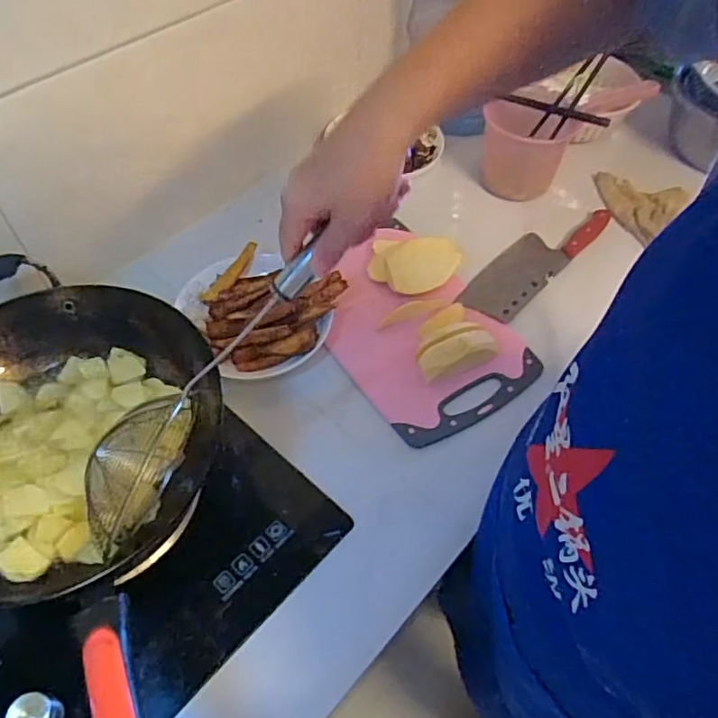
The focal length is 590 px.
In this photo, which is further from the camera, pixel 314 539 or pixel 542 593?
pixel 314 539

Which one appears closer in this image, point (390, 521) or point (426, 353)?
point (390, 521)

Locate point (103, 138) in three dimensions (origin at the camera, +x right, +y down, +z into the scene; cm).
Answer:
(-30.9, -26.7, 71.0)

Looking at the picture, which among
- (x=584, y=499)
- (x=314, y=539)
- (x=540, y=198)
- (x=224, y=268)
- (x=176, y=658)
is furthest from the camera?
(x=540, y=198)

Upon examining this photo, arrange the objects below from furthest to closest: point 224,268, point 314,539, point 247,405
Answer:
point 224,268 > point 247,405 > point 314,539

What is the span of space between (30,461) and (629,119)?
3.279 ft

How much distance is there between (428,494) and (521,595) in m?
0.193

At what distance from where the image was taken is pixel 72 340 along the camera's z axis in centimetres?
64.0

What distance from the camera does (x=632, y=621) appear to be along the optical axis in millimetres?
292

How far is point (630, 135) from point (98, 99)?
814 mm

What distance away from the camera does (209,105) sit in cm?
79.4

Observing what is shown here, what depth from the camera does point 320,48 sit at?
35.88 inches

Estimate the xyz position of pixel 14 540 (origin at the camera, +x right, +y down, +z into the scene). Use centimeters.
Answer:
(-30.7, 16.2, 52.3)

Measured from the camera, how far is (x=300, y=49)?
2.870 feet

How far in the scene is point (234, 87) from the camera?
80.6 centimetres

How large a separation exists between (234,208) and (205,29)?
247 millimetres

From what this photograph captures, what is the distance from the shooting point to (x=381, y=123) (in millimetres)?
366

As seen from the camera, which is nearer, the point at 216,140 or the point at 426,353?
the point at 426,353

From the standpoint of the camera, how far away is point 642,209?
0.890 meters

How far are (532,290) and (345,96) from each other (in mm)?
498

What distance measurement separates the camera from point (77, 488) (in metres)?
0.518

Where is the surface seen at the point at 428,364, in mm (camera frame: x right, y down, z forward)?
(83, 7, 708)

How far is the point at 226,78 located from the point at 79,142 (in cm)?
21.6
